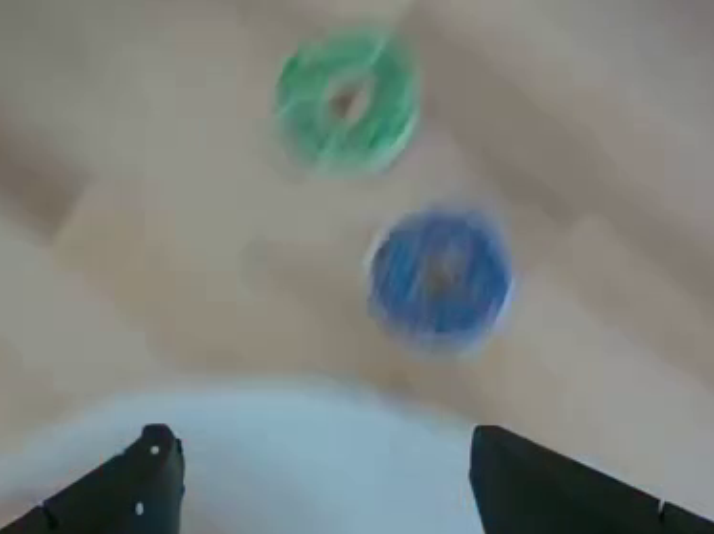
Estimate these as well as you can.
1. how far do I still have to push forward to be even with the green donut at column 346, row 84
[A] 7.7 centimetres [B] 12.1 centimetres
B
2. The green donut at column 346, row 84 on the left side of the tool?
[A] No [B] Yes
A
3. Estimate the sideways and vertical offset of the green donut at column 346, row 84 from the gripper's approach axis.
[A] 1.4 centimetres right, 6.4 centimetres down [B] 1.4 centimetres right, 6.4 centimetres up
B
